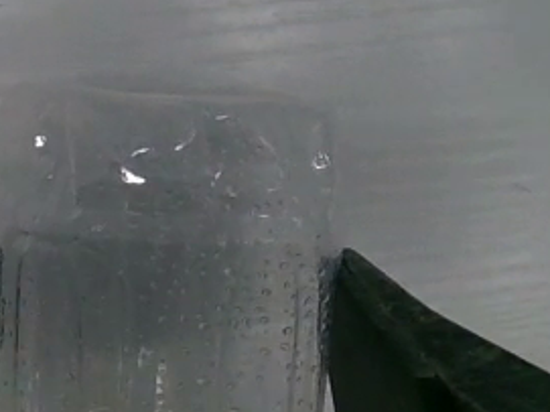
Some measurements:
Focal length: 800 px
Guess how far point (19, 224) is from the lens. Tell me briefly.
Estimated at 15.9 centimeters.

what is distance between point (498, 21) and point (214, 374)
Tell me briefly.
About 10.4 centimeters.

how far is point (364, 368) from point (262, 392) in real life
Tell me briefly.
I get 6.2 centimeters.

